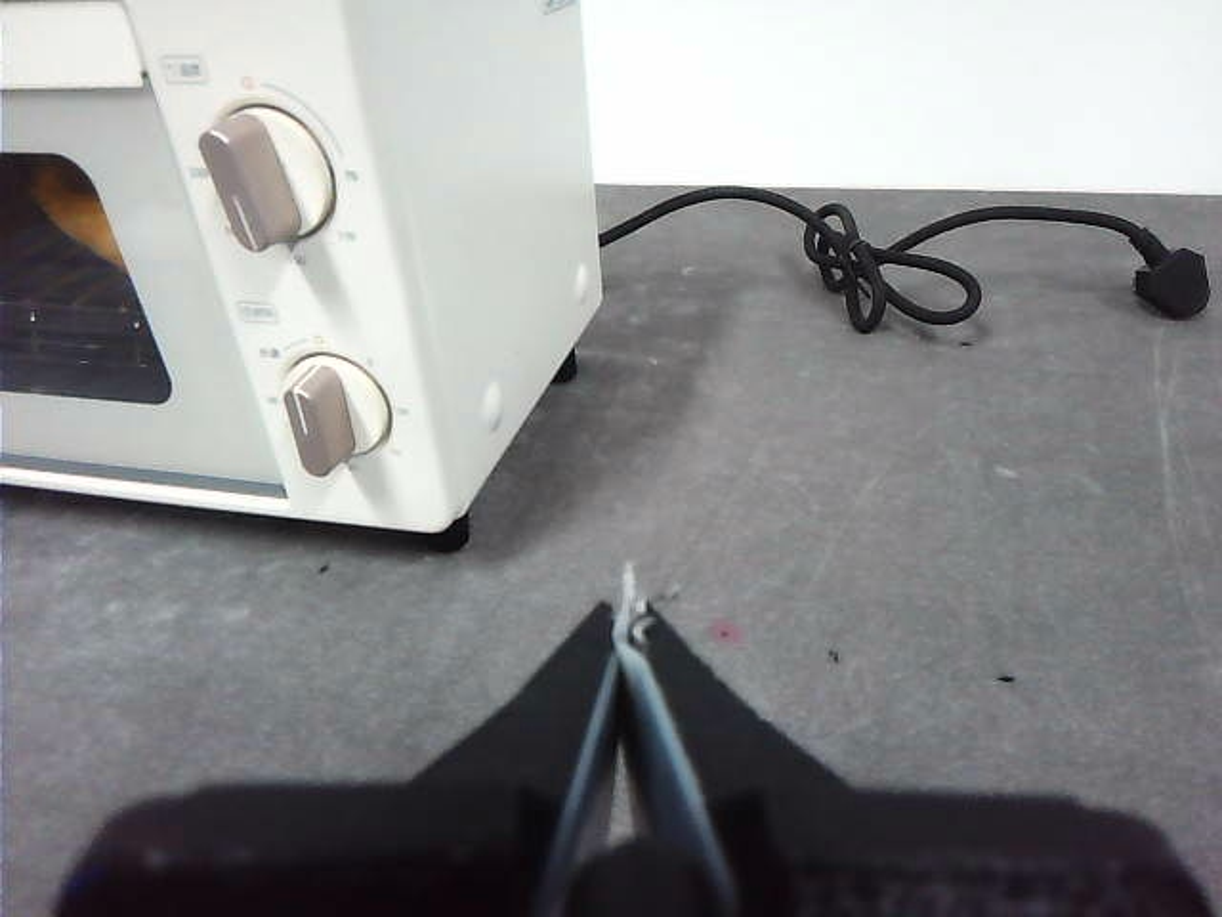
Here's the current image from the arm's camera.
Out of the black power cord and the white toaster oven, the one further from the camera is the black power cord.
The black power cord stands 1.5 inches high.
